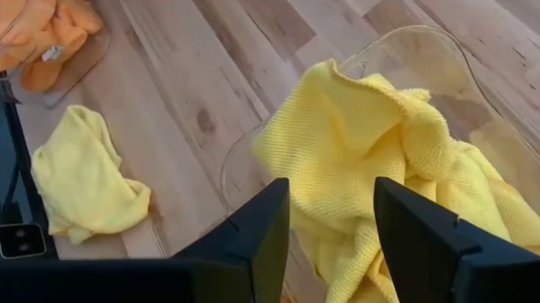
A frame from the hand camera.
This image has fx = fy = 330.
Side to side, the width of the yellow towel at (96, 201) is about 10.1 cm.
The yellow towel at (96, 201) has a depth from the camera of 35.9 cm.
